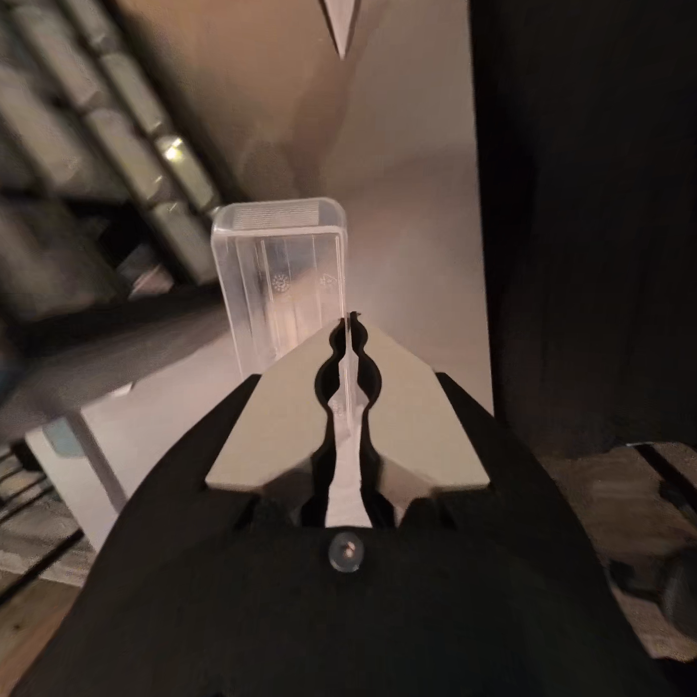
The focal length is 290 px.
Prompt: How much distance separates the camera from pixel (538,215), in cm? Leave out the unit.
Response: 21.8

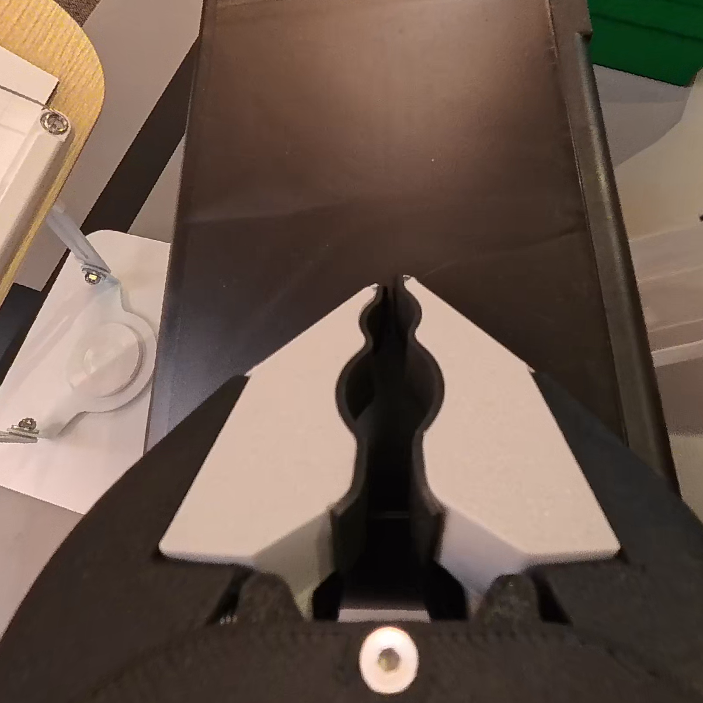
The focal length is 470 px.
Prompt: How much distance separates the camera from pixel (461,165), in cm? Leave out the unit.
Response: 16.4

